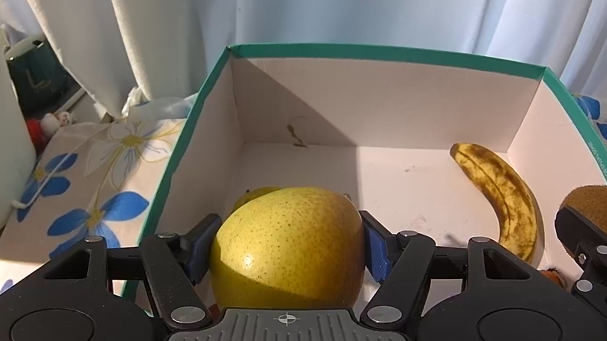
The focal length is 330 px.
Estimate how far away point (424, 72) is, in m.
0.251
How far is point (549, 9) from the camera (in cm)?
32.0
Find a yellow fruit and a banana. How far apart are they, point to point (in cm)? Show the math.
Yellow fruit: pixel (290, 250), depth ≈ 9.9 cm
Banana: pixel (498, 182), depth ≈ 23.6 cm
Offset across the image ≈ 17.7 cm
Depth offset = 23.6 - 9.9 = 13.7 cm
Distance = sqrt(offset across the image^2 + depth offset^2) = sqrt(17.7^2 + 13.7^2) = 22.4 cm
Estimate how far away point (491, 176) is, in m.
0.243
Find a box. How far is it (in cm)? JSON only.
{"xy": [365, 122], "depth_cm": 29.5}
